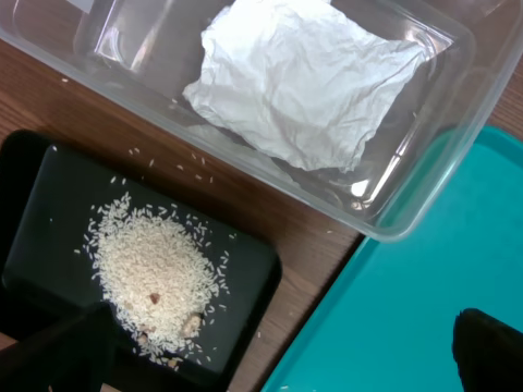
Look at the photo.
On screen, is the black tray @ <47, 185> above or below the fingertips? above
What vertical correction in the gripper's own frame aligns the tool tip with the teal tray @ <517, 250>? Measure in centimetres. 11.2 centimeters down
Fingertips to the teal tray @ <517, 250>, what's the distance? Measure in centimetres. 30.8 centimeters
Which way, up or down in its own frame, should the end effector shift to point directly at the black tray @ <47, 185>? down
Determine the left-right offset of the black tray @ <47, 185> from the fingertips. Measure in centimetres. 23.9 centimeters to the left
